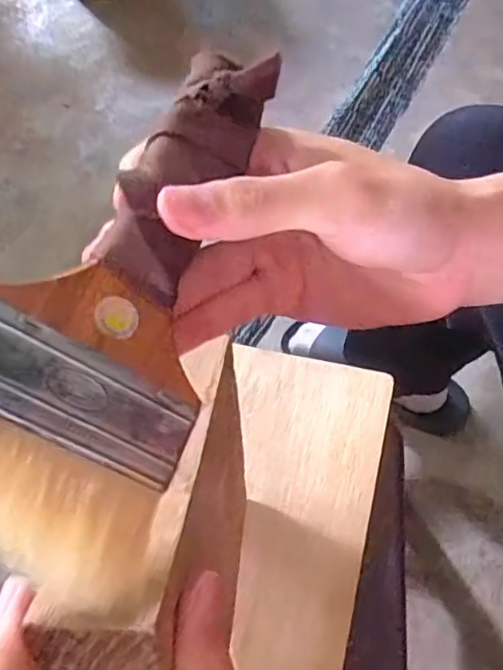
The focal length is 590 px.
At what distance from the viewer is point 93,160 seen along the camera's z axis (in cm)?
115.9

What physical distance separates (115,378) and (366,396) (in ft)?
0.765

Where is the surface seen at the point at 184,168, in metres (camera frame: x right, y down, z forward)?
(-0.022, -0.055, 0.196)

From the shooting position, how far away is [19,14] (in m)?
1.430

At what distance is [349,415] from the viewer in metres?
0.373

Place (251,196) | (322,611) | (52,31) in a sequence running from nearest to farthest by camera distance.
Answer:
(251,196) < (322,611) < (52,31)

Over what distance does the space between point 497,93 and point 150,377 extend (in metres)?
1.179

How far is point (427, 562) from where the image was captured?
74.5cm

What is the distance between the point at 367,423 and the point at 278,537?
0.288ft

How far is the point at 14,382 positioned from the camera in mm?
159

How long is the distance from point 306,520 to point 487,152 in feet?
0.871

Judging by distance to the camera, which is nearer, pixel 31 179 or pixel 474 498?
pixel 474 498

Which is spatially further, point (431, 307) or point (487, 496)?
point (487, 496)

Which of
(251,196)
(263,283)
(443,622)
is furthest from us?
(443,622)

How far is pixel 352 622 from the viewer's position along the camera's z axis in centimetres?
33.3

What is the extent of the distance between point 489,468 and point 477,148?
21.30 inches

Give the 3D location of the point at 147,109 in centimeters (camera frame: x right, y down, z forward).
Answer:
(-20.9, -46.2, 122.4)

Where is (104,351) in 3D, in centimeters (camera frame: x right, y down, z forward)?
(-4.1, 0.5, 17.3)

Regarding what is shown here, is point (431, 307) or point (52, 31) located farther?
point (52, 31)

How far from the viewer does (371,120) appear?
0.697 metres

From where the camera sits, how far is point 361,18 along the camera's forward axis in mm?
1226

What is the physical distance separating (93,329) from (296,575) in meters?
0.231

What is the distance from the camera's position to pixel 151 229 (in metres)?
0.184
